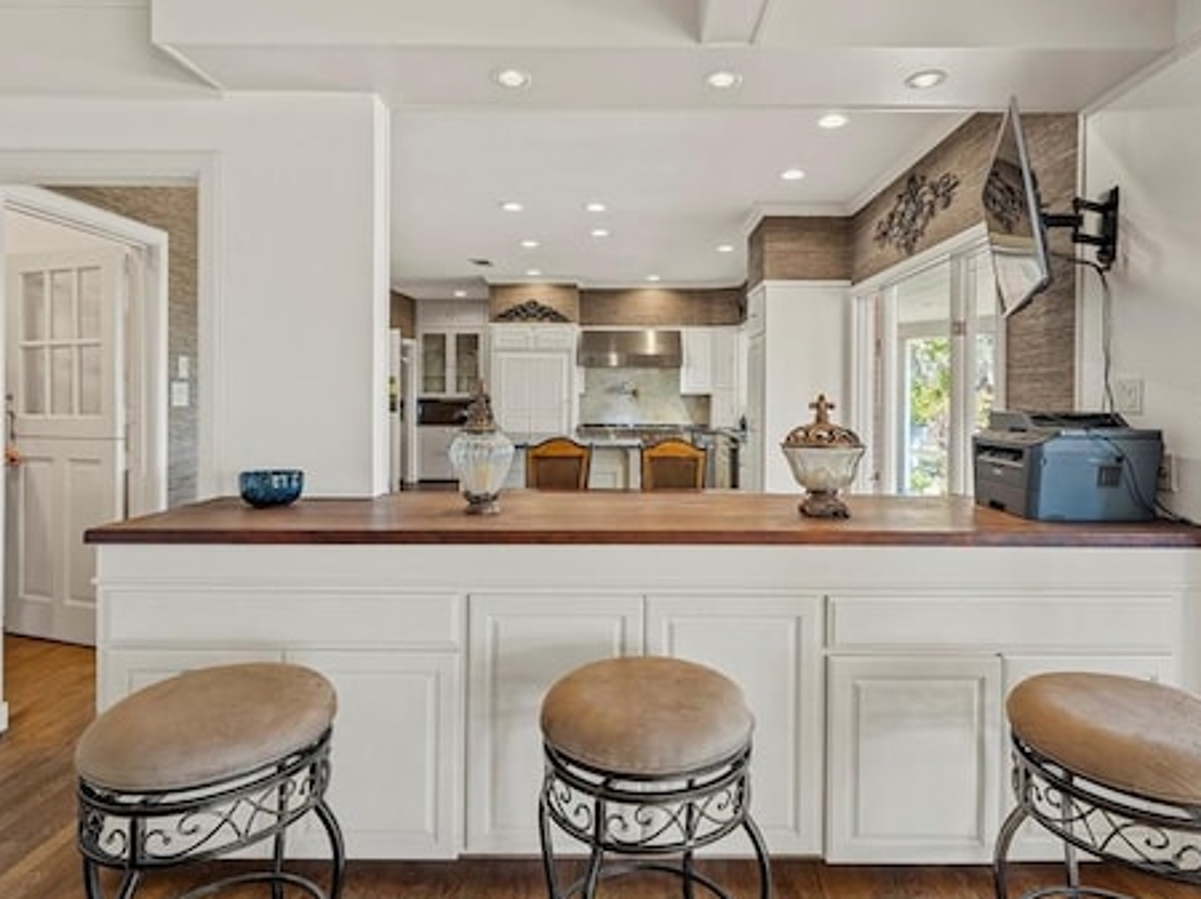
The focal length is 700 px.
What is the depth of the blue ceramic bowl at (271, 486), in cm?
214.8
